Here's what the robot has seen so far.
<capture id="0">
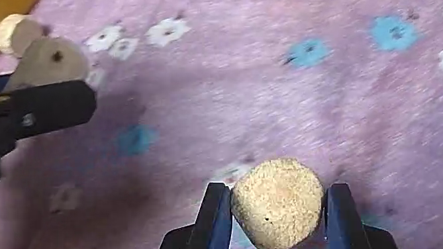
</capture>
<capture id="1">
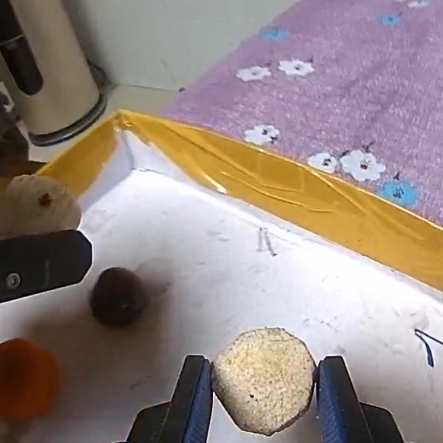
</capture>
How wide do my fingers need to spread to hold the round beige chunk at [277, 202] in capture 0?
about 2.7 cm

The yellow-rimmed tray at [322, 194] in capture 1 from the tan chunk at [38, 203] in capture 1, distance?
about 11.6 cm

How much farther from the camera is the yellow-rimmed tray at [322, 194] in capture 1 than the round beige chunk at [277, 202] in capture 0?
8.0 cm

